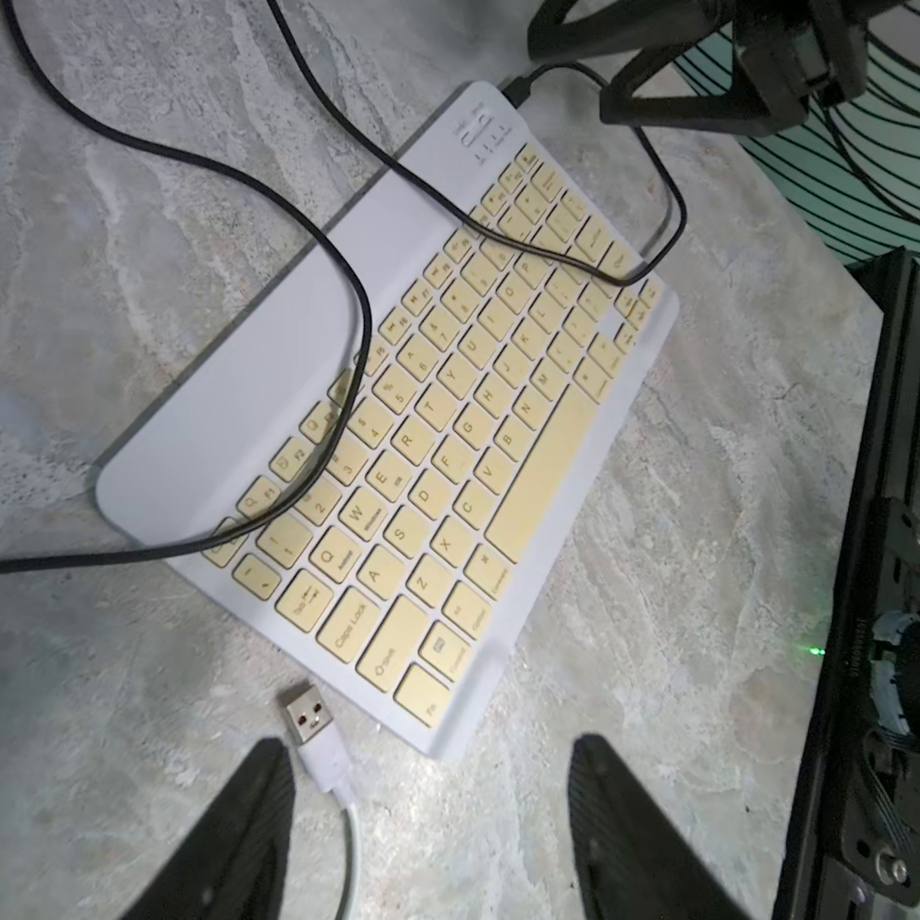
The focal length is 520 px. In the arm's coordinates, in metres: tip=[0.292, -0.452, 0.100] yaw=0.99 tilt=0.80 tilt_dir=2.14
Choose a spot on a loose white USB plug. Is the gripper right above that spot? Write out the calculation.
Loose white USB plug: at (313, 727)
Going straight down, the gripper lands at: (330, 692)
Gap right in the image ≈ -0.005 m
Gap up in the image ≈ -0.011 m
Image right, in the arm's axes = (cos(yaw), sin(yaw)) = (cos(0.99), sin(0.99)) = (0.549, 0.836)
Image up, in the arm's axes = (-sin(yaw), cos(yaw)) = (-0.836, 0.549)
Move = gap right × image right + gap up × image up = -0.005 × (0.549, 0.836) + (-0.011) × (-0.836, 0.549) = (0.006, -0.010) m
New position = tip + move = (0.292, -0.452) + (0.006, -0.010) = (0.298, -0.462) m
Length of the move = √(0.006² + (-0.010)²) = 0.012 m
Lined up (within 0.02 m)? 0.012 < 0.02, so yes
